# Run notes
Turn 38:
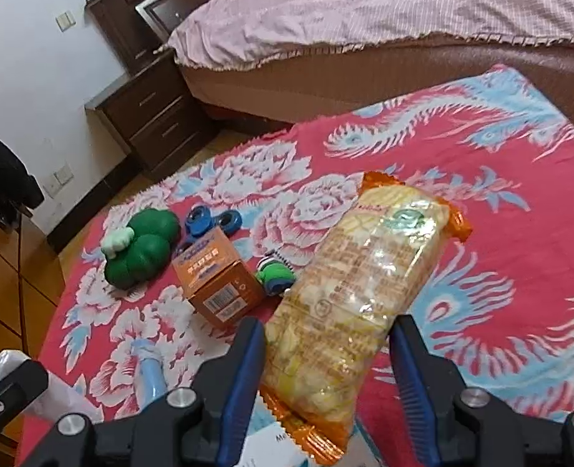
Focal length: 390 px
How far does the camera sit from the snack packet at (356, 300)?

0.117m

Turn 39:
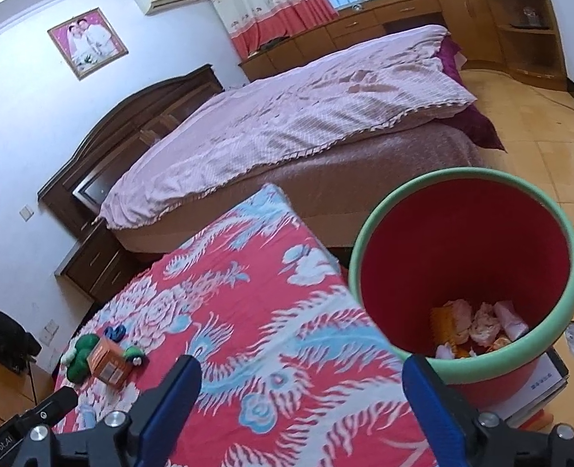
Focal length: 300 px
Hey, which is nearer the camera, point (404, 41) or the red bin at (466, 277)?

the red bin at (466, 277)

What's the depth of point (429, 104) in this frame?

0.561m

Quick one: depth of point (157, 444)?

0.066m

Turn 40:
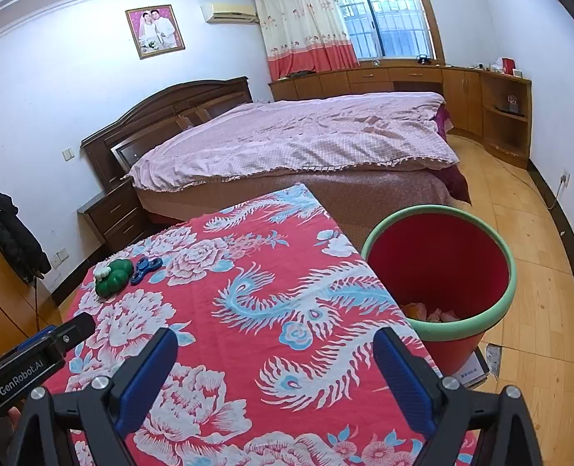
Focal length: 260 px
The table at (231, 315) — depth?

0.286m

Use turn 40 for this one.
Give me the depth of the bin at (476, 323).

0.208m

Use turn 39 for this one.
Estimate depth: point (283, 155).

0.836m

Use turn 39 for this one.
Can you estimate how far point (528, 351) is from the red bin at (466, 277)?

0.265m

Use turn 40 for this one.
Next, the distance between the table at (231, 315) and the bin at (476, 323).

0.287m

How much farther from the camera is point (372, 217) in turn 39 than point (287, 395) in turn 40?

0.152m

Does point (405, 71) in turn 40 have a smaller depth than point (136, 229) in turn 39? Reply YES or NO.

NO

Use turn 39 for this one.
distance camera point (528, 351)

0.145m

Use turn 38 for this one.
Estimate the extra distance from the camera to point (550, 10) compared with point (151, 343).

0.217m

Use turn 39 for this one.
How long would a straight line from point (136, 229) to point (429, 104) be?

1.457m

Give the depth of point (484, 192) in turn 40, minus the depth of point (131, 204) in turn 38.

0.813m

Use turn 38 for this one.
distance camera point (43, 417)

0.164m

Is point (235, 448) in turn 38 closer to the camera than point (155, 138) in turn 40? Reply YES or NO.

YES

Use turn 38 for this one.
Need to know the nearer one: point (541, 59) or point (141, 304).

point (141, 304)

